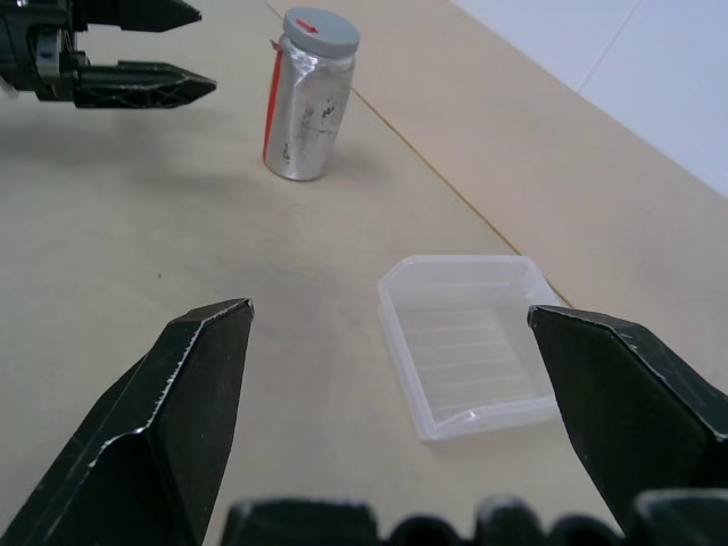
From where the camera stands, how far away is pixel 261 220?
0.310 meters

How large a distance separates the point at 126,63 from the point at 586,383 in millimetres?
288

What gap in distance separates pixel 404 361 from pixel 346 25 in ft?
0.721

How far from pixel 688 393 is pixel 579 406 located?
0.024m

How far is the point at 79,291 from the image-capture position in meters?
0.236

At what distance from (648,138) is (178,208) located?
61.0 cm

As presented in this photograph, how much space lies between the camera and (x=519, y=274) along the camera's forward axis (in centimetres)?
29.6

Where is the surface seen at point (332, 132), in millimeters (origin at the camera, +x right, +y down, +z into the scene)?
(-19, -103, 331)

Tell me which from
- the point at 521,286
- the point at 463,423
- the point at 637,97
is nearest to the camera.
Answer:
the point at 463,423

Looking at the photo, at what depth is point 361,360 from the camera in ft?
0.848

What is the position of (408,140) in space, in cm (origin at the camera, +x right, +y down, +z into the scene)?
(4.9, -12.8, 43.7)

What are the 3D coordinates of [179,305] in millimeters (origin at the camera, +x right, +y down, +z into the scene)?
(-99, 18, 248)

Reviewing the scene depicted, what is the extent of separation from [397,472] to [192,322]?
175 millimetres

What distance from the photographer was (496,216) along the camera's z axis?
394mm

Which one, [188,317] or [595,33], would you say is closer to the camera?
[188,317]

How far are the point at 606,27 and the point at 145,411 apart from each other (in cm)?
74.5

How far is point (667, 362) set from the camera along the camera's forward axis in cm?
6.7

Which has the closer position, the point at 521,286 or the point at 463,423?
the point at 463,423

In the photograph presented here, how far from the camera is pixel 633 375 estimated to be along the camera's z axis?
69 mm

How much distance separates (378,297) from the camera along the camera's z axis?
0.294 meters

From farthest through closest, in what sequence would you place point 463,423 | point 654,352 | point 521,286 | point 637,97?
point 637,97 → point 521,286 → point 463,423 → point 654,352

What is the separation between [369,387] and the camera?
248 mm

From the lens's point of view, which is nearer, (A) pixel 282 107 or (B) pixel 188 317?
(B) pixel 188 317
